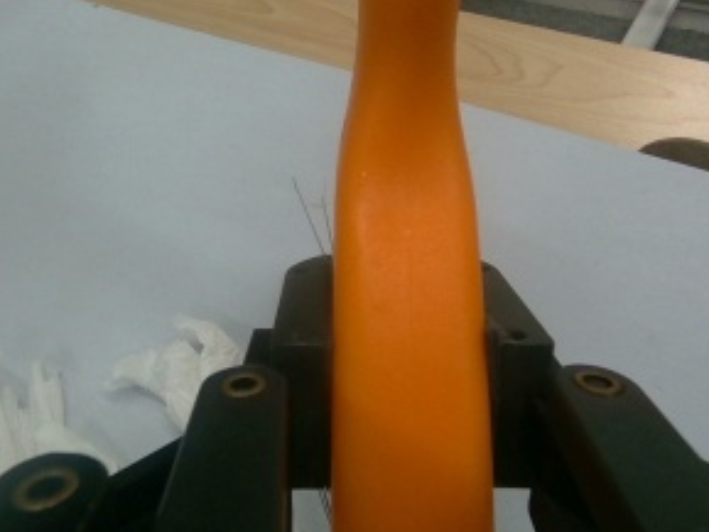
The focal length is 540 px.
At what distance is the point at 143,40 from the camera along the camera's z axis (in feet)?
0.983

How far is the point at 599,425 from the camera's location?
0.063 metres

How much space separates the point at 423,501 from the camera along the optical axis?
69 mm

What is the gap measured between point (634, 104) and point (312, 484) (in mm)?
259

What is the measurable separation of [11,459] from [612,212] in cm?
23.0

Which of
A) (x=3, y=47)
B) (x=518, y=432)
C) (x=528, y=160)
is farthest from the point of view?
(x=3, y=47)

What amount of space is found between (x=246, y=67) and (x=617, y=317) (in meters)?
0.212

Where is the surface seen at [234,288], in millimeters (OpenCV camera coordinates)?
(-46, 8, 202)

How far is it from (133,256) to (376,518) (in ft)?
0.581

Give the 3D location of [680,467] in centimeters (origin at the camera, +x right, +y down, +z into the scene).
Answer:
(3.4, 2.1, 5.6)

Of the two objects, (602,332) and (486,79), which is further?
(486,79)

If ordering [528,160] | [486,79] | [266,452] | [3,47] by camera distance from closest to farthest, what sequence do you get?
[266,452], [528,160], [486,79], [3,47]

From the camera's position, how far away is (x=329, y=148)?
239mm

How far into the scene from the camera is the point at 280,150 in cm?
24.1

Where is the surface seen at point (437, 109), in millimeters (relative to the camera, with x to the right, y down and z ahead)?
(14, -26, 90)

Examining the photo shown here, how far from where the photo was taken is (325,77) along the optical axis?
0.267 m

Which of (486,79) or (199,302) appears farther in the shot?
(486,79)

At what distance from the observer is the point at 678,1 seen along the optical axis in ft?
4.426

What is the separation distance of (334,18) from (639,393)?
31.2 centimetres

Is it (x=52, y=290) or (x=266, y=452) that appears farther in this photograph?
(x=52, y=290)

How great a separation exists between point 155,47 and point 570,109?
224 mm

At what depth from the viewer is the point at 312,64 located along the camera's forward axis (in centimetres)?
27.3

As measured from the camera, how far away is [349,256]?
0.273 ft
